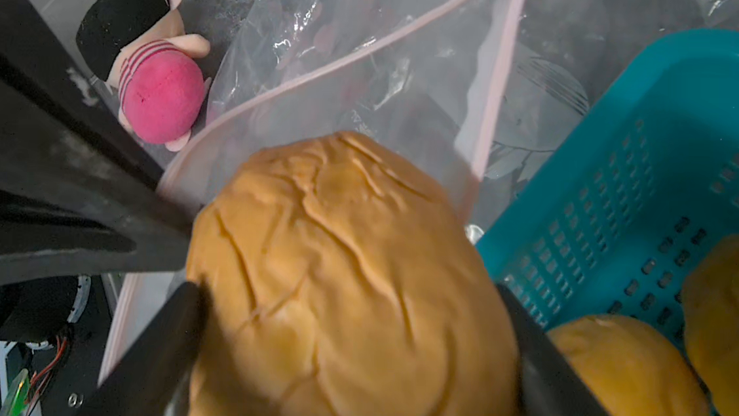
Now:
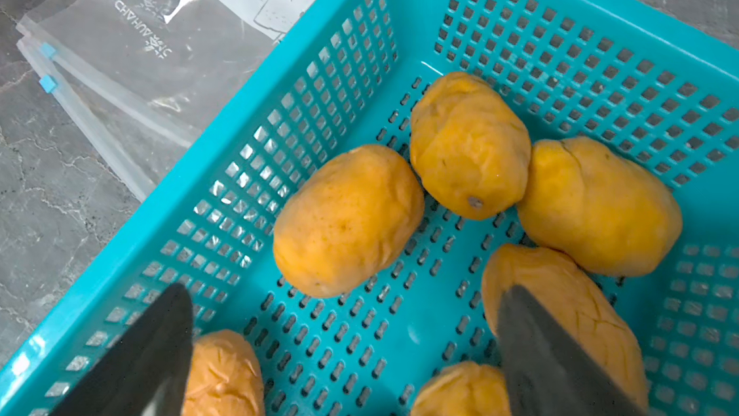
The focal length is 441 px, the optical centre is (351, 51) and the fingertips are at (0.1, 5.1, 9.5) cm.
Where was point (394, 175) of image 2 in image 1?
[667, 378]
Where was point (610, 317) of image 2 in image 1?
out of view
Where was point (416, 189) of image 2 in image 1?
[700, 403]
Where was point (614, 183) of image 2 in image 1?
out of view
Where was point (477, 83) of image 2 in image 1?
out of view
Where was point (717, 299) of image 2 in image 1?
out of view
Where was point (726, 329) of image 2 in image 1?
out of view
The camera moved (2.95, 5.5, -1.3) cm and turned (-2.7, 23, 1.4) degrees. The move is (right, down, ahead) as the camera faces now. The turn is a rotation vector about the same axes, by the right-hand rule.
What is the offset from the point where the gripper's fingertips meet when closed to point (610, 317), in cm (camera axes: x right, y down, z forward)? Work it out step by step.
In image 1: out of view, so can't triangulate
Depth by eye ≈ 20.8 cm
Right of the camera ≈ 12.3 cm
Down from the camera ≈ 11.7 cm
Offset = (right, down, depth) - fingertips = (12.3, 11.7, 20.8) - (0.1, 5.1, 9.5) = (12.2, 6.6, 11.3) cm
Between the fingers? no
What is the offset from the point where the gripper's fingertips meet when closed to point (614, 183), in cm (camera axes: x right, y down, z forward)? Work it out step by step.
In image 1: out of view, so can't triangulate
Depth by eye ≈ 22.6 cm
Right of the camera ≈ 13.5 cm
Down from the camera ≈ 6.3 cm
Offset = (right, down, depth) - fingertips = (13.5, 6.3, 22.6) - (0.1, 5.1, 9.5) = (13.4, 1.2, 13.1) cm
Between the fingers? no
